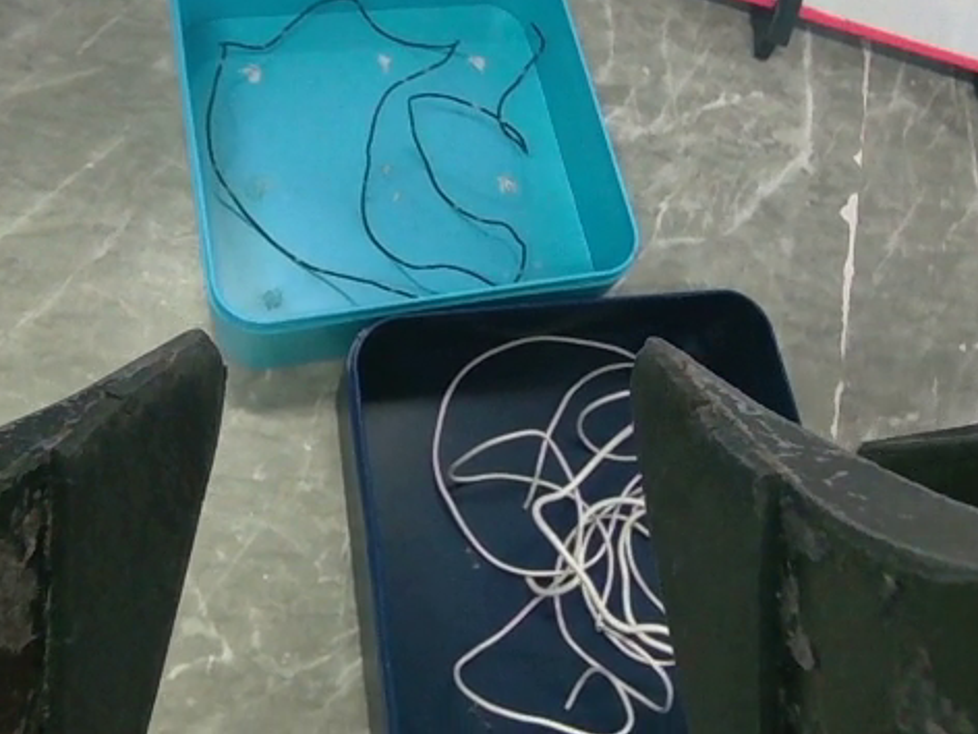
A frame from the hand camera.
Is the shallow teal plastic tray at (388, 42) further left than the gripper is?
yes
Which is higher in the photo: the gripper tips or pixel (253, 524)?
the gripper tips
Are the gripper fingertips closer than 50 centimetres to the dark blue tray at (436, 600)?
yes
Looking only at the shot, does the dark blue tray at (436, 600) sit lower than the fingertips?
yes
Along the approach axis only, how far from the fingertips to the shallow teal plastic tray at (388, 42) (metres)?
0.298 metres
